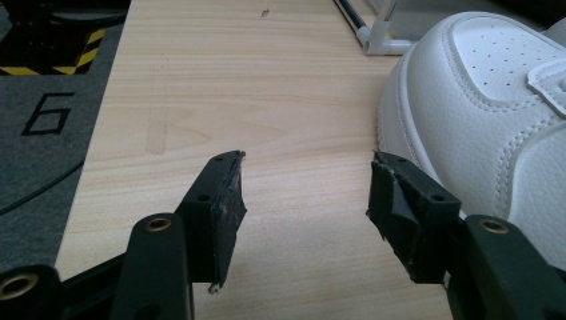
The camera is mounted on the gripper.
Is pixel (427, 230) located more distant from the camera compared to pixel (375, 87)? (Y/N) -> N
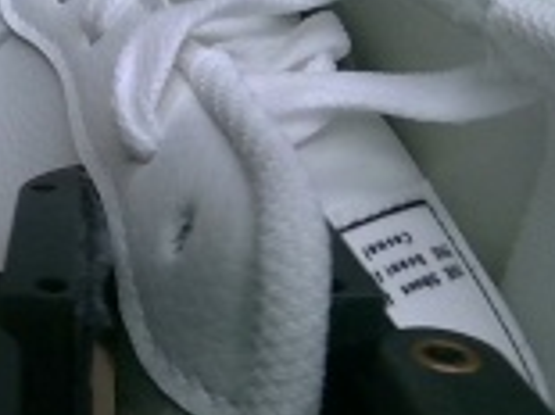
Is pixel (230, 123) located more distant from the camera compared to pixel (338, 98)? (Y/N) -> N
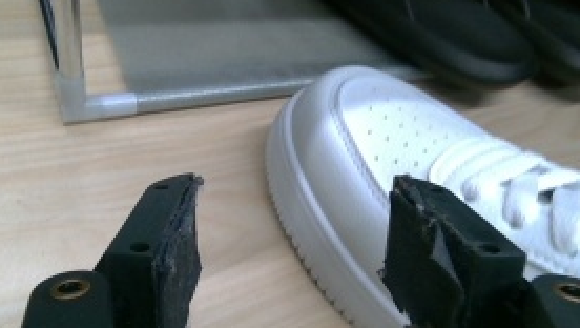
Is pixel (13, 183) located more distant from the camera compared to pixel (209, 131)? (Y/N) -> N
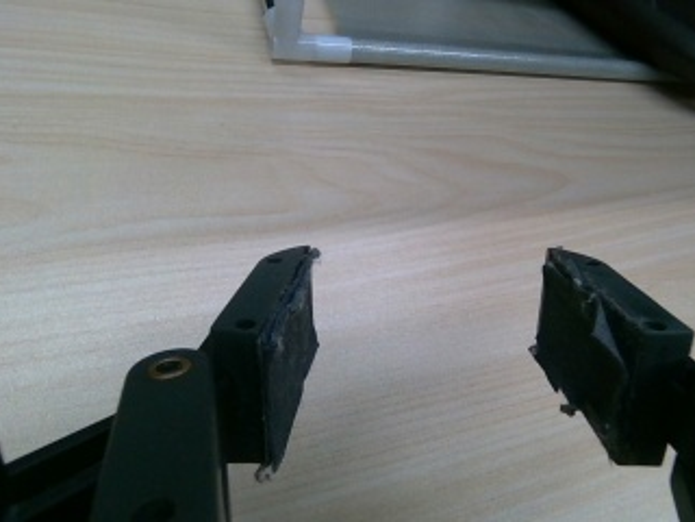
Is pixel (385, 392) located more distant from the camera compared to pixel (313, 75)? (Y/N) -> N
